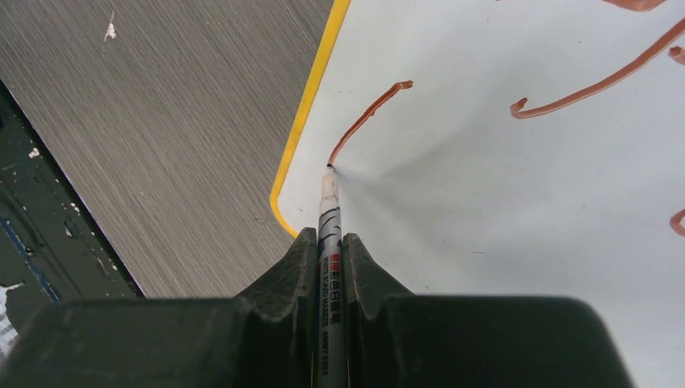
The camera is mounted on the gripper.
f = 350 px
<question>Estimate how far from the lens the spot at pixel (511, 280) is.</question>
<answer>approximately 17.5 cm</answer>
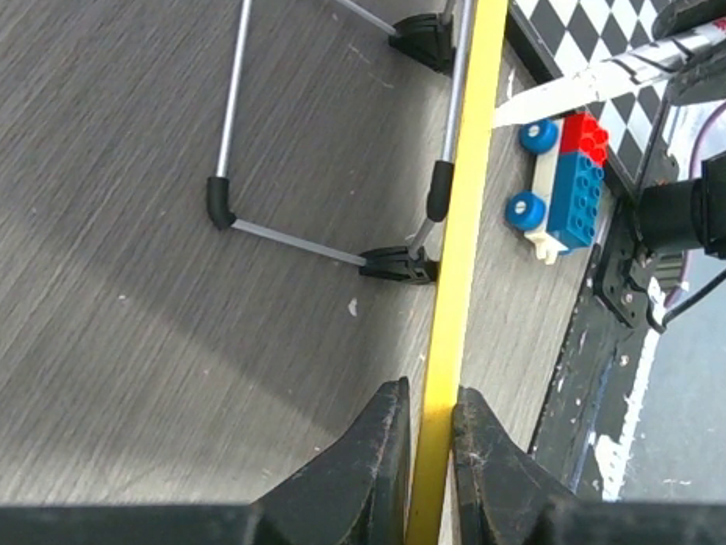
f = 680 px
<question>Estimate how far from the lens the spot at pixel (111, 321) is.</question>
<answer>approximately 31.3 cm</answer>
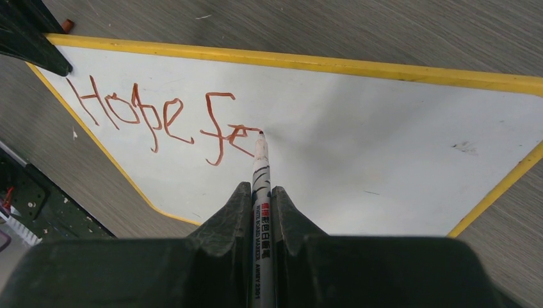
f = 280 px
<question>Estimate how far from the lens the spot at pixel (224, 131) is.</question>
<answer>approximately 21.0 cm</answer>
